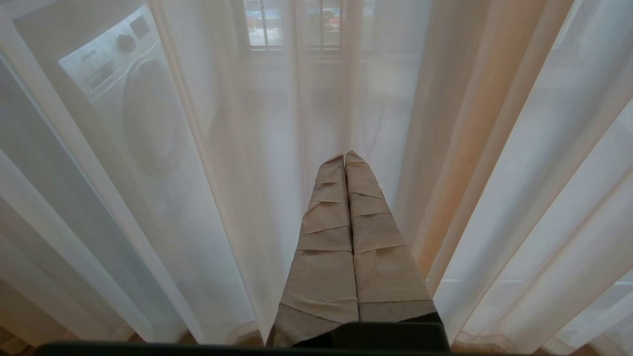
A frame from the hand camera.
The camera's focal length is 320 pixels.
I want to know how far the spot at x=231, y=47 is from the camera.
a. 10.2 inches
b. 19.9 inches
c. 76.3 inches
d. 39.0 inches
b.
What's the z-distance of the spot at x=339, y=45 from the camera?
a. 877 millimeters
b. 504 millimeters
b.
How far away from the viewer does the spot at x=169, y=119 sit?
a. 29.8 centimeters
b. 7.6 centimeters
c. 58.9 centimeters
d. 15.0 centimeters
c.
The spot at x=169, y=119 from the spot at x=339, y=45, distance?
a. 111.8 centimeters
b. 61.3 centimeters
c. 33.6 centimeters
c.
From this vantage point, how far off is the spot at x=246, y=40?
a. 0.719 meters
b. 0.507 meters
b.
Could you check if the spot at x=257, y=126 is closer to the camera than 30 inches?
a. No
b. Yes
b.
